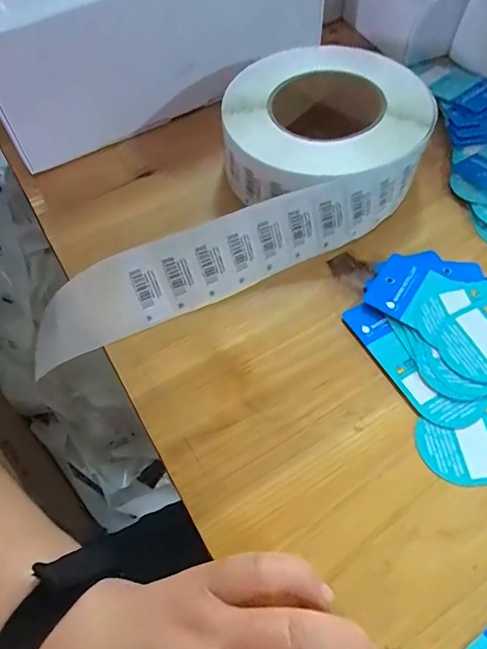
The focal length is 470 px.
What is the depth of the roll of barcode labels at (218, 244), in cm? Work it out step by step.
Edges: (58, 290), (437, 119)
Physical span ≈ 29.0 cm
Span in the image = √((437 − 58)² + (290 − 119)²) = 416 px
Depth = focal length × physical span / span in the image = 470 × 29.0 / 416 = 32.8 cm
